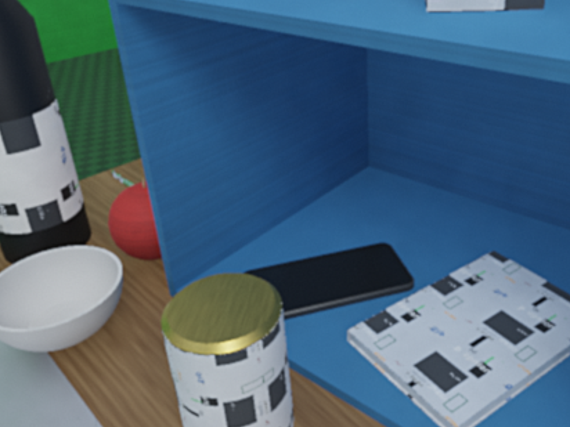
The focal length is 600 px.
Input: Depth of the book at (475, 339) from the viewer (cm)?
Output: 45.8 cm from the camera.
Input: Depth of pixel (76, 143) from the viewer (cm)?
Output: It's about 265.1 cm away.
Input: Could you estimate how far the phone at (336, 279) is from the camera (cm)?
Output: About 54.1 cm.
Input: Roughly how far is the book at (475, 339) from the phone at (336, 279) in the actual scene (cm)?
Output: Roughly 13.4 cm.
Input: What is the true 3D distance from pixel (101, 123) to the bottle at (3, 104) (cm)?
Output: Somewhere around 237.5 cm.
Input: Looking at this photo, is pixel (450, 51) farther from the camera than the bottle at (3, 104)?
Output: no
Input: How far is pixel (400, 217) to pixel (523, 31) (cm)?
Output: It comes to 37.7 cm.
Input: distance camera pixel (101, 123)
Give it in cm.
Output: Roughly 282.4 cm from the viewpoint.
